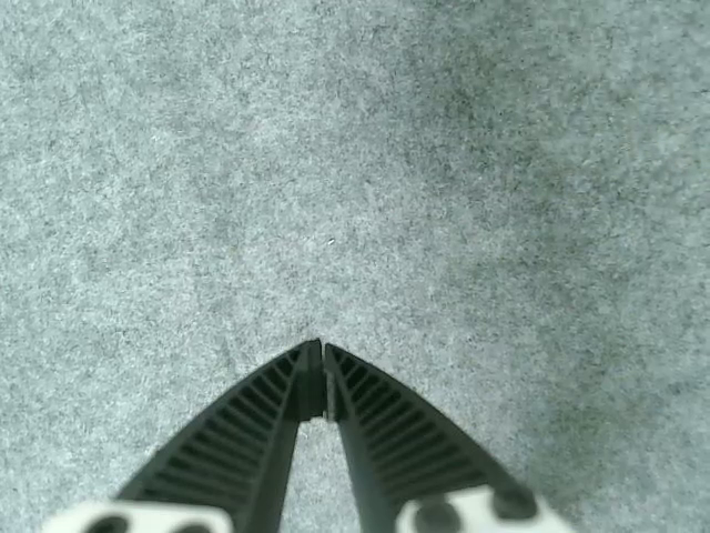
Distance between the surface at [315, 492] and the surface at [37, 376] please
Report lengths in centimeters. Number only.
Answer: 16.2
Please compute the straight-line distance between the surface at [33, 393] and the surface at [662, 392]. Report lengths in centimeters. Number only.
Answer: 32.6
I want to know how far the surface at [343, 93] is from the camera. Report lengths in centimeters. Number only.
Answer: 24.1
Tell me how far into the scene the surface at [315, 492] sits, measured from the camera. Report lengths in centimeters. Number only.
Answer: 26.6
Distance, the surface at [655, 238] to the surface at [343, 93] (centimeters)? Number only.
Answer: 16.3
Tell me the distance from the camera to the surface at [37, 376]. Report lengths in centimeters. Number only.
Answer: 27.0
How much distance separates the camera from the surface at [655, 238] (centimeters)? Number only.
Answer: 23.8
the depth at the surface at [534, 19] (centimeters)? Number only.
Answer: 23.1
